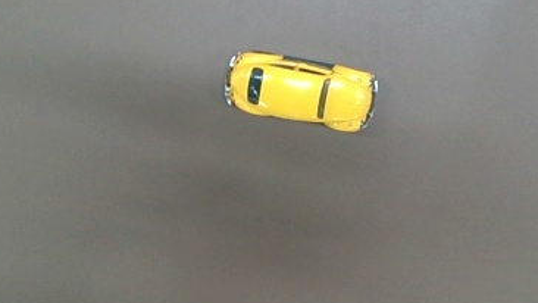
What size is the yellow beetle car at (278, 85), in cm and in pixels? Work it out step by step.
Physical size: about 10.8 cm
Endpoints: (225, 75), (372, 104)
Size in pixels = sqrt((372 - 225)^2 + (104 - 75)^2) = 150 px
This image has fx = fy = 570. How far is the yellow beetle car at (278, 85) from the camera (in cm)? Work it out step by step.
Depth = focal length * physical size / size in pixels = 570 * 10.8 / 150 = 41.0 cm
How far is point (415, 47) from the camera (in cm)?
42.1
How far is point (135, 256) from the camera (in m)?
0.457
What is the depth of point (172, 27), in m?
0.420
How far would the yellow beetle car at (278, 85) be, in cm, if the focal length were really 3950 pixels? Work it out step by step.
Depth = focal length * physical size / size in pixels = 3950 * 10.8 / 150 = 284.4 cm
